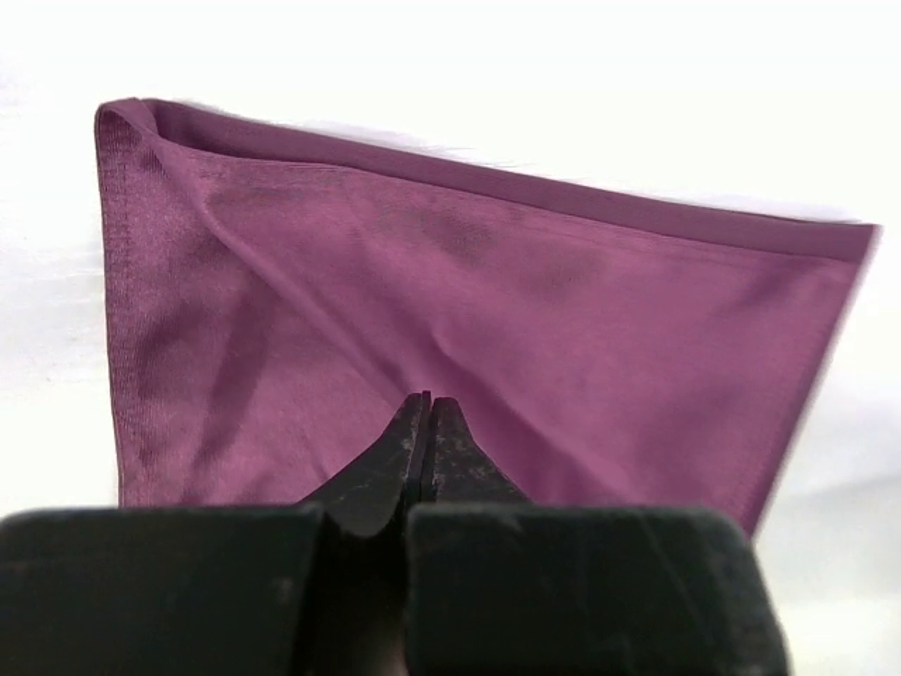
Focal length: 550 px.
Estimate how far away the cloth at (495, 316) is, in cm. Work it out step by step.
True size ≈ 25.8 cm
Edge pixels: (107, 301), (833, 330)
Apparent size = √((833 − 107)² + (330 − 301)²) = 727 px
Depth = focal length × true size / apparent size = 550 × 25.8 / 727 = 19.5 cm
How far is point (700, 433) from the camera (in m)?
0.221
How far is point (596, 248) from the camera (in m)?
0.186
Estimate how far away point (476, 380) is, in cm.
19.2
